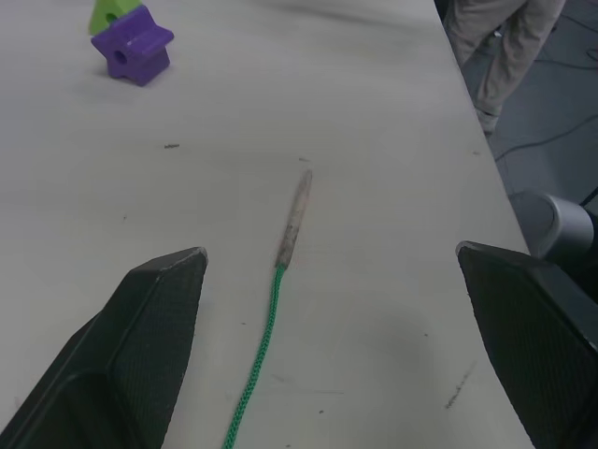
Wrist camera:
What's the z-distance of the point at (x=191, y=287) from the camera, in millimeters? 87 millimeters
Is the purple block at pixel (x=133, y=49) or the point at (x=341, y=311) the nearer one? The point at (x=341, y=311)
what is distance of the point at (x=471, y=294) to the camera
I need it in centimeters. 9.3 centimeters
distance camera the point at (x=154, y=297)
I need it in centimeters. 6.8 centimeters
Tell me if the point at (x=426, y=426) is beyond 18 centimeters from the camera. No
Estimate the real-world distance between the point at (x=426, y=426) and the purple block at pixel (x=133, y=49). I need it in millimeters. 207 millimeters
